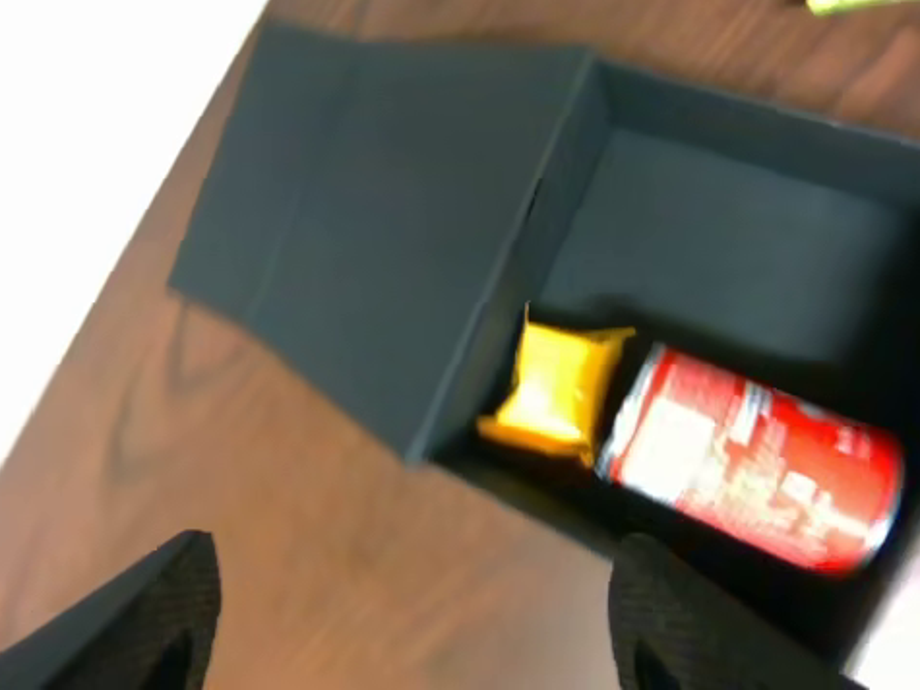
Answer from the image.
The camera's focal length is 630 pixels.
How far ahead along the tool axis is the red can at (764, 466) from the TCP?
12.7 cm.

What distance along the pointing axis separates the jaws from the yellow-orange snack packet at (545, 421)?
20.0 cm.

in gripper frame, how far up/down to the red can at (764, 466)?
7.8 cm down.

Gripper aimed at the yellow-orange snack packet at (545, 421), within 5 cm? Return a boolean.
False

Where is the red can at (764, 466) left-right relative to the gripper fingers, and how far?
13.9 cm to the right.

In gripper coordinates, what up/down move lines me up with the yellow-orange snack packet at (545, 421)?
10.5 cm down.

